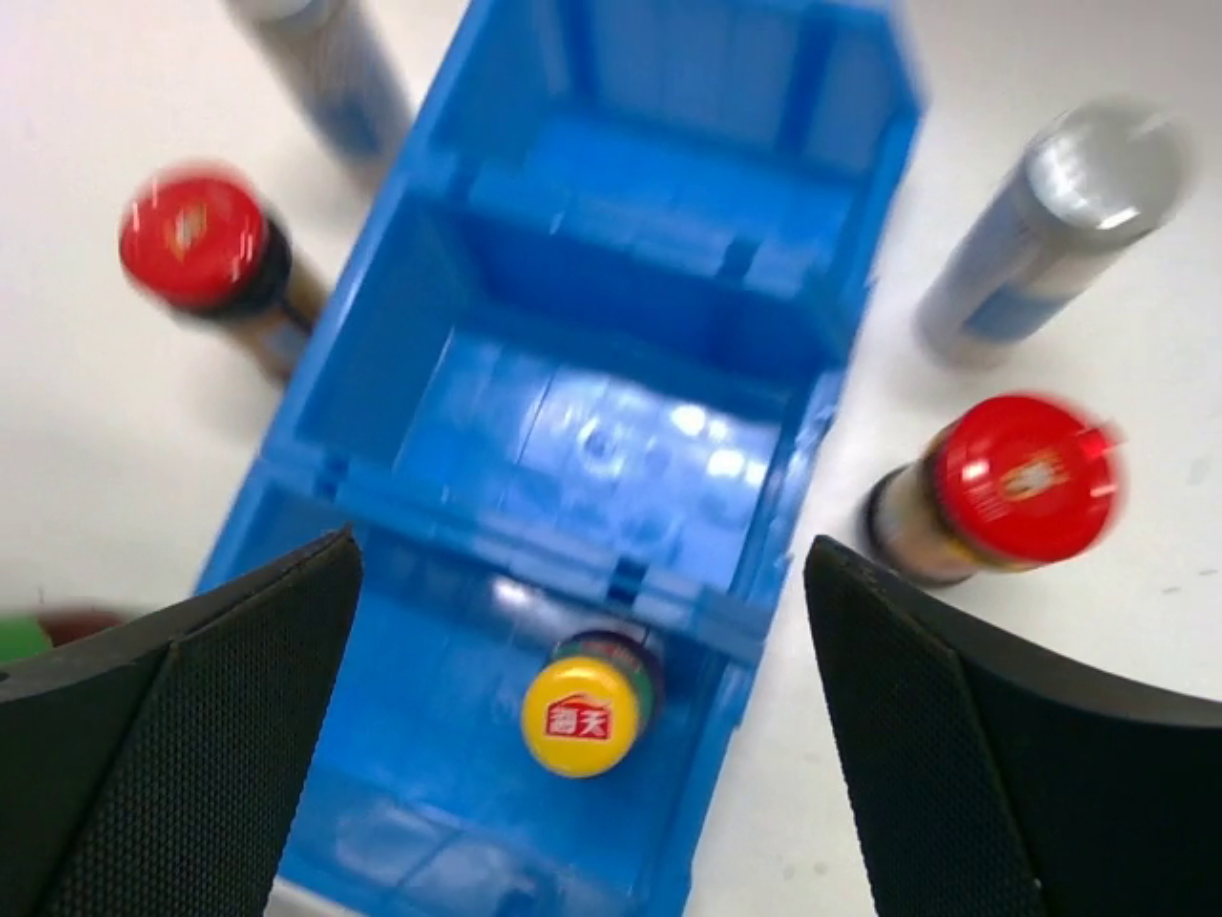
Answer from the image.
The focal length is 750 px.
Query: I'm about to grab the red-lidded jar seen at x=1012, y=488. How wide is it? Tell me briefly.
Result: Close to 6.2 cm.
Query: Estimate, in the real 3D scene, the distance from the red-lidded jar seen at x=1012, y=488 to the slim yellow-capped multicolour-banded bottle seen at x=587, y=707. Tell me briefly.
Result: 18.0 cm or so.
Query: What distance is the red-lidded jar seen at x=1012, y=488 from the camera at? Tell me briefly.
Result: Roughly 27.6 cm from the viewpoint.
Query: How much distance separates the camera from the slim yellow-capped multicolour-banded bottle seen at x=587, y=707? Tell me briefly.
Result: Depth: 21.2 cm.
